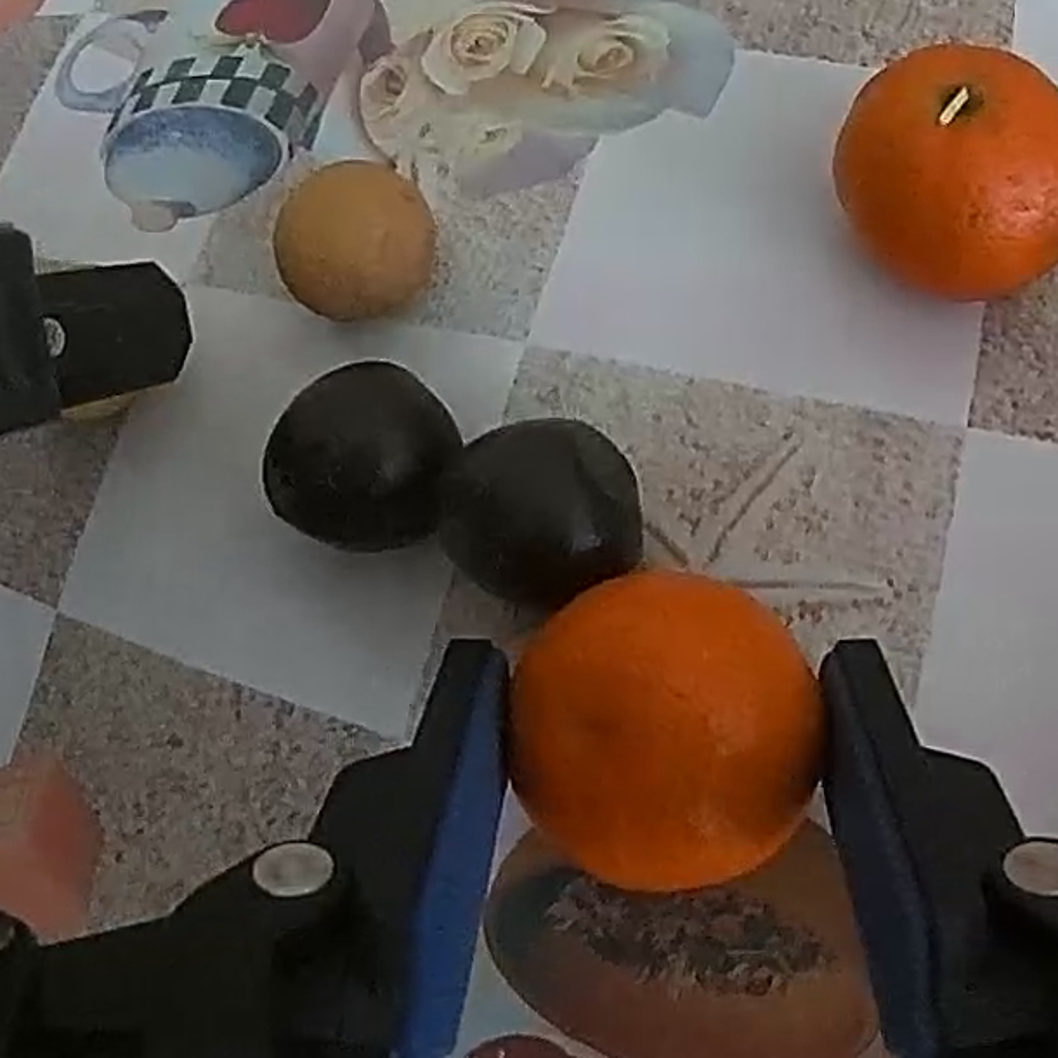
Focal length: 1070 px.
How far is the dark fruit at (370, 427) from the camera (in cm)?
14.6
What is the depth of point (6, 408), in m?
0.073
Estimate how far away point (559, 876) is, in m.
0.130
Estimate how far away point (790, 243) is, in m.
0.161
